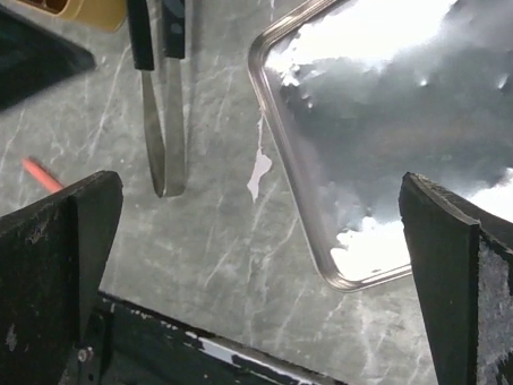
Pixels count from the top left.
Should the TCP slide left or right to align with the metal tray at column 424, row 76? Looks like right.
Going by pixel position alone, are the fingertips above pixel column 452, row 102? No.
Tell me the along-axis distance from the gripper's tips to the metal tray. 13.1 centimeters more.
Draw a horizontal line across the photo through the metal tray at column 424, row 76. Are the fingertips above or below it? The fingertips appear below the metal tray at column 424, row 76 in the photo.
